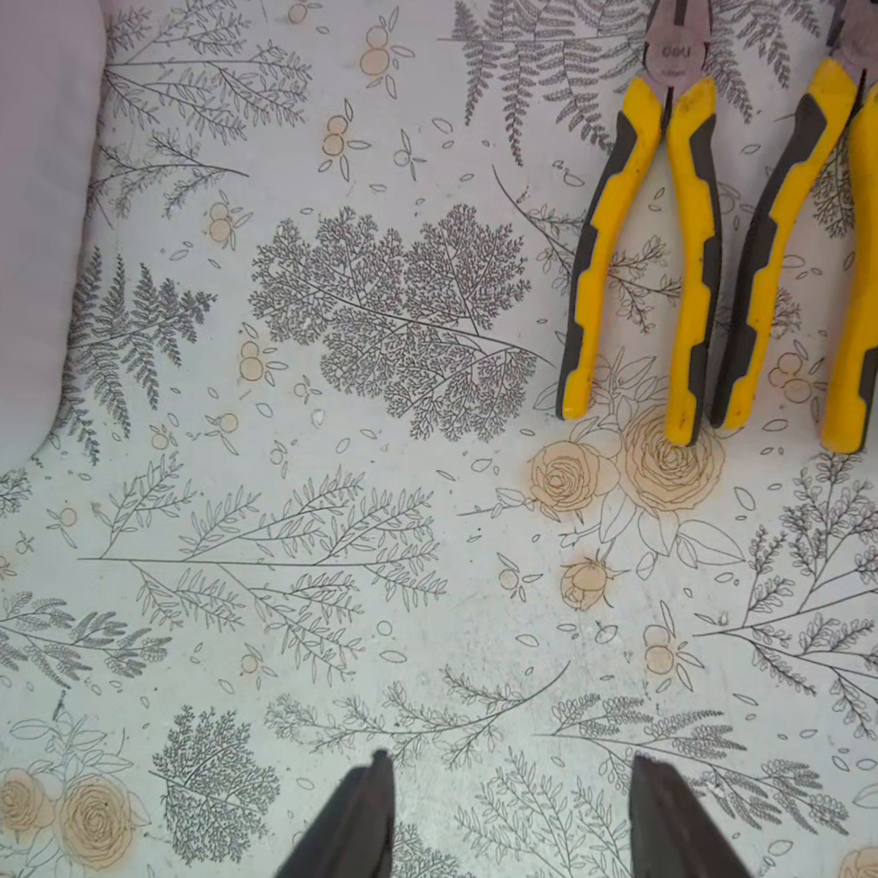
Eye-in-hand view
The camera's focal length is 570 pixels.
Sideways direction for the yellow-handled pliers seen at (671, 102) to reach alignment with the gripper, in image terms: left.
Keeping the gripper fixed, to line up with it the white storage box seen at (30, 32) would have to be pushed in this view to the right.
The vertical direction in the image that takes the gripper away from the white storage box seen at (30, 32) is down.
The vertical direction in the image that takes the gripper toward the yellow-handled pliers seen at (671, 102) is up.
